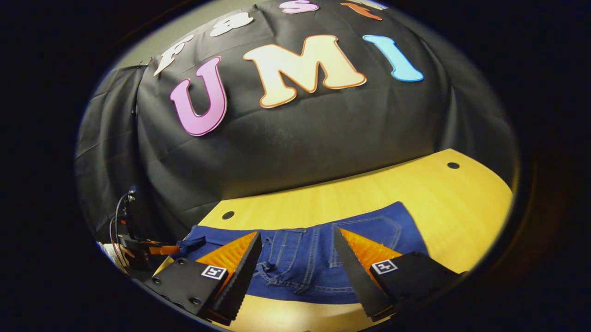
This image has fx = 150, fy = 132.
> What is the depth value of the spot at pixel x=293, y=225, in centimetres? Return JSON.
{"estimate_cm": 37.6}
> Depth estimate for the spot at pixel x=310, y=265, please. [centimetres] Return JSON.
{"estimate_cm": 19.6}
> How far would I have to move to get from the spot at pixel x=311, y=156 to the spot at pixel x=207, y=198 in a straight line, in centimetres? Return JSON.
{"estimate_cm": 54.8}
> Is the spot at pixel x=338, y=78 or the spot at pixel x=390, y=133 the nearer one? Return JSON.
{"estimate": "spot at pixel x=338, y=78"}
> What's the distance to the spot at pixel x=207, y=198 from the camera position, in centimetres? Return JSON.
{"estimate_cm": 62.1}
